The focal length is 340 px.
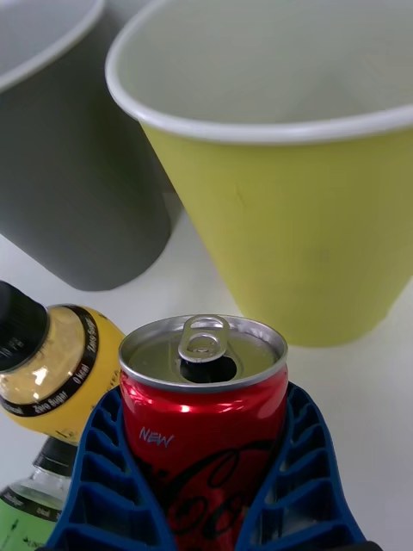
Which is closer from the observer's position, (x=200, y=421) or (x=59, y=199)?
(x=200, y=421)

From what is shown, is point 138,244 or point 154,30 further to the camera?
point 138,244

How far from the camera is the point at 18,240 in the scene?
0.297 meters

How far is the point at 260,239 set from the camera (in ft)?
0.579

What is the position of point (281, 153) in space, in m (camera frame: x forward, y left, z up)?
(0.115, -0.026, 0.042)

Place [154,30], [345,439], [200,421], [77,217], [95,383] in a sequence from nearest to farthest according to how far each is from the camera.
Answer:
[200,421] < [95,383] < [154,30] < [345,439] < [77,217]

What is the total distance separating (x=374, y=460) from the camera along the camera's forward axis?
0.772 ft

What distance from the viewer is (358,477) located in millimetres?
232

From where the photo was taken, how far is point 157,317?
0.334 metres

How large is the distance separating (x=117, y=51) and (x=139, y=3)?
0.142m

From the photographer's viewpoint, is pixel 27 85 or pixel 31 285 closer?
pixel 27 85

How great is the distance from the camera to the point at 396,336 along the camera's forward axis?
0.276 m

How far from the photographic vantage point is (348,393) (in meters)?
0.262

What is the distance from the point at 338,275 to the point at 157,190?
22.4 cm

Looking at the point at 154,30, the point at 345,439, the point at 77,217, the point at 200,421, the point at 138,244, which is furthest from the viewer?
the point at 138,244

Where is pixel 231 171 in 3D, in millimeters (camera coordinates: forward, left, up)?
(133, -10, 41)

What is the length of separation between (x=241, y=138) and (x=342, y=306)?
0.152 meters

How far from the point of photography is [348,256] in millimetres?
178

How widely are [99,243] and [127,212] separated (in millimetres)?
40

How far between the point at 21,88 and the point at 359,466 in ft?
1.087

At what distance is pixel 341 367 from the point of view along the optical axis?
0.896 ft

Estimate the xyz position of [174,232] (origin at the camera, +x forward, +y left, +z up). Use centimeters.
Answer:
(39.2, 3.6, 5.1)
